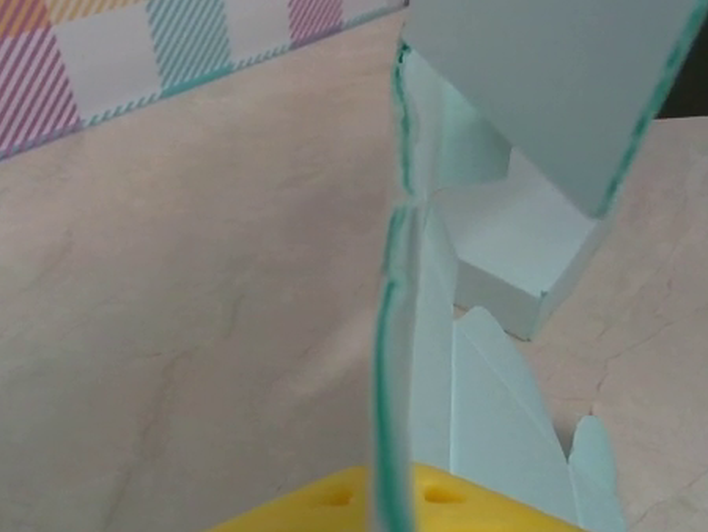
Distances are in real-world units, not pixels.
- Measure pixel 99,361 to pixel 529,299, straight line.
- Looks like 25.3 cm.
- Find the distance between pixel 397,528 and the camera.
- 7.1 cm, roughly.
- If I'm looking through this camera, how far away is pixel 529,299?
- That's 36.1 cm.
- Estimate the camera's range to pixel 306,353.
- Pixel 306,353 sits about 37.2 cm away.
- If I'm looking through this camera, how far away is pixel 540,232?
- That's 39.8 cm.
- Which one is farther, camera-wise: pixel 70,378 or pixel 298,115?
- Pixel 298,115 is further away.
